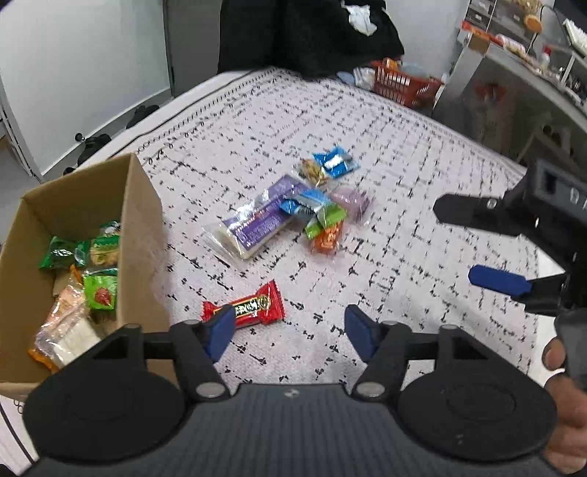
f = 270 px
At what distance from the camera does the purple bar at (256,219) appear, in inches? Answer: 9.8 in
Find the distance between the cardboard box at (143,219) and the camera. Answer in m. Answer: 0.191 m
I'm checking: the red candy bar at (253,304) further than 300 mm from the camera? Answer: no
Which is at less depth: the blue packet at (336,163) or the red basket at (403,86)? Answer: the blue packet
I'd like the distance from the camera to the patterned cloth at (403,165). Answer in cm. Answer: 35.3 cm
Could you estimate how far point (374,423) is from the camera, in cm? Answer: 4.7 cm
